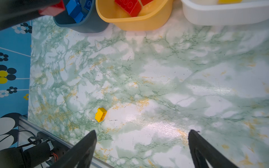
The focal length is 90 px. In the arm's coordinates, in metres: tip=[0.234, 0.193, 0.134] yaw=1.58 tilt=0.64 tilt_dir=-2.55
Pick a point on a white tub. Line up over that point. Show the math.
White tub: pixel (218, 15)
Spot straight below the gripper: (162, 109)
Error right in the picture: about 0.091 m
Error up in the picture: about 0.141 m
Picture right, in the arm's axes = (cos(yaw), sin(yaw)) = (cos(1.58), sin(1.58)) = (-0.009, 1.000)
Picture up, in the arm's axes = (-sin(yaw), cos(yaw)) = (-1.000, -0.009)
Move = error right * picture right + error up * picture up = 0.091 * (-0.009, 1.000) + 0.141 * (-1.000, -0.009) = (-0.142, 0.090) m
Target = tip + move = (0.234, 0.193) + (-0.142, 0.090) = (0.092, 0.283) m
Distance to move = sqrt((-0.142)^2 + 0.090^2) = 0.168 m
Lined up before moving (within 0.02 m)? 0.168 >= 0.02, so no
